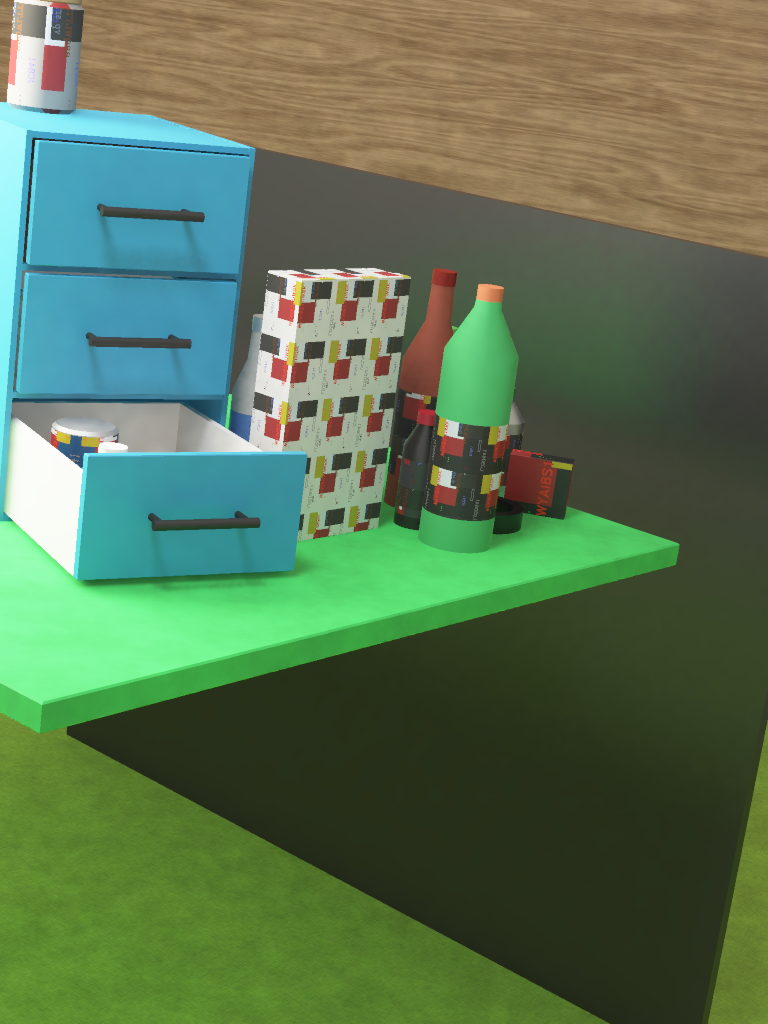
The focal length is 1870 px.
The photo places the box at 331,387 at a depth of 2.1 m.
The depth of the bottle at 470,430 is 2.2 m.
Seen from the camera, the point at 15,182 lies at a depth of 2.0 m.
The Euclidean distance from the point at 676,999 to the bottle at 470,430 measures 1.1 m.
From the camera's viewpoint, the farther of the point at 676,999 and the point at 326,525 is the point at 676,999.
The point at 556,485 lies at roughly 2.4 m from the camera.
